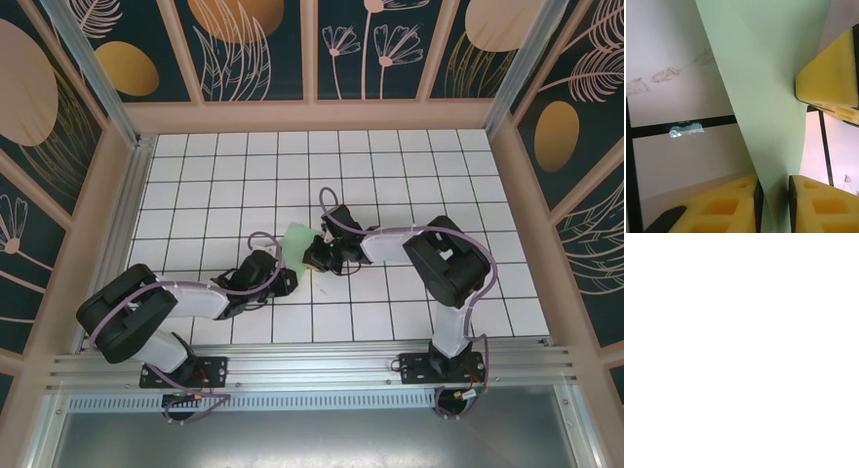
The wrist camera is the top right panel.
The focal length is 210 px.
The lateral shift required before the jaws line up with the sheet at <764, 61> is 0.6 cm left.
